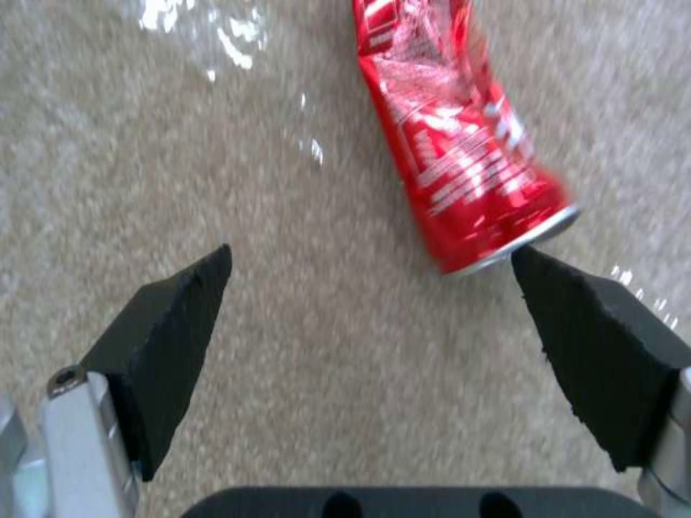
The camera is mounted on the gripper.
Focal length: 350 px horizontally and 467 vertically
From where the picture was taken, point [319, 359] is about 14.4 cm away.
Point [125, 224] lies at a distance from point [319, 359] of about 8.9 cm.
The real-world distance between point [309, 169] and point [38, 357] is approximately 11.7 cm.
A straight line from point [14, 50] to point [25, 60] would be 0.5 cm long.
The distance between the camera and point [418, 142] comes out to 14.0 cm.
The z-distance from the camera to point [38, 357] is 12.9 cm.
